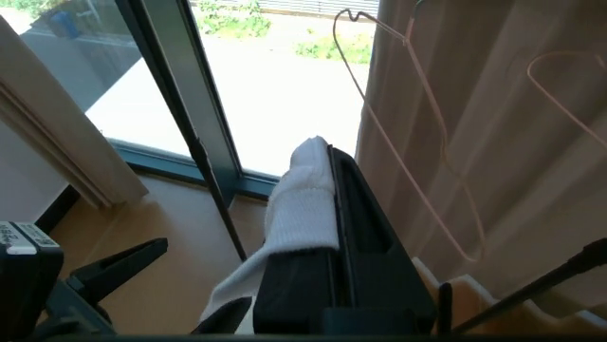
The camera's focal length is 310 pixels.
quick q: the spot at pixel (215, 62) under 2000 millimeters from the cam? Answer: Yes.
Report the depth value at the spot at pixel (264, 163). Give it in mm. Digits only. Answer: 1354
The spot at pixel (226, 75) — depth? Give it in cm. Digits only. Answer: 100.3
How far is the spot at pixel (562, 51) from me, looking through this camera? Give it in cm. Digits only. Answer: 43.4
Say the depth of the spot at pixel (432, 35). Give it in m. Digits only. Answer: 0.480
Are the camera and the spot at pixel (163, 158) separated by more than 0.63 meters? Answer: Yes.
